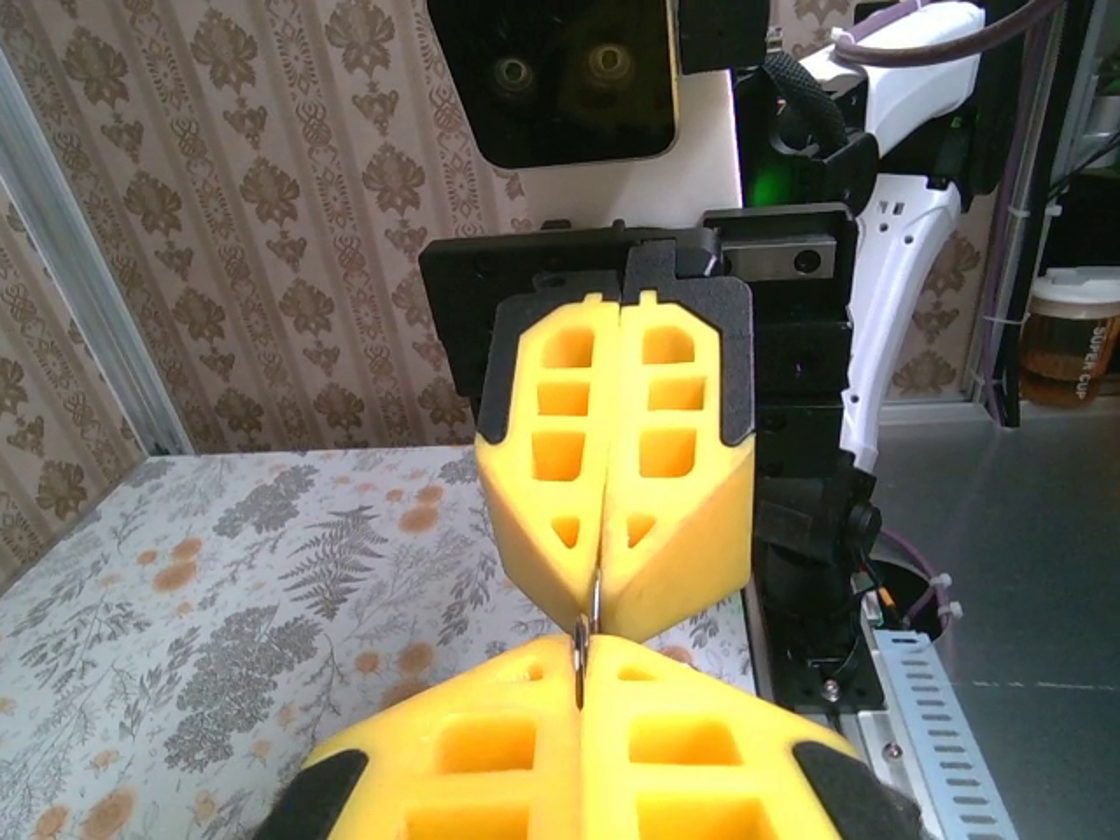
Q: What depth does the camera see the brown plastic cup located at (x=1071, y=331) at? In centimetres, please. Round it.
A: 68 cm
